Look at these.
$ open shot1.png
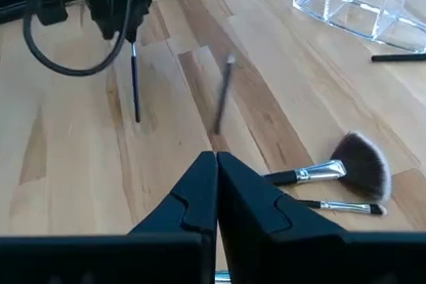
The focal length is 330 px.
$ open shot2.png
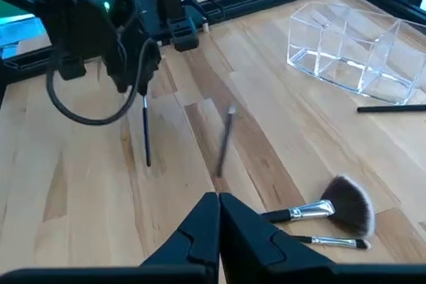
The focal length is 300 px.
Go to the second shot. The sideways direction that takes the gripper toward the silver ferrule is right.
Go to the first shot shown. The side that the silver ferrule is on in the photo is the right.
